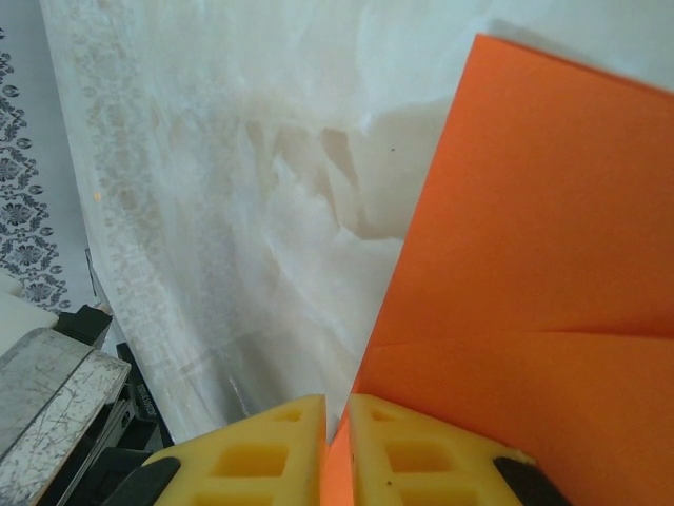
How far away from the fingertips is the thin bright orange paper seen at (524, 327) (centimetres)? 5.0
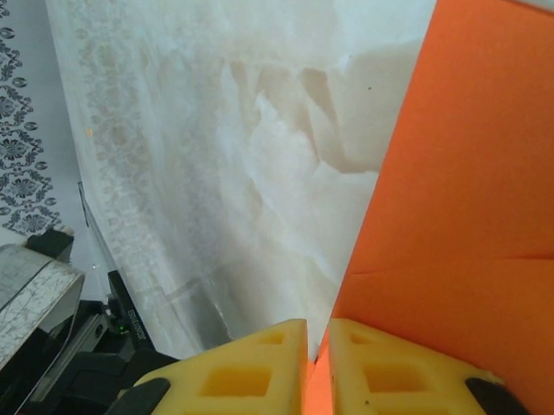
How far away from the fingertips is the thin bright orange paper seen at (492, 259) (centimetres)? 4.9
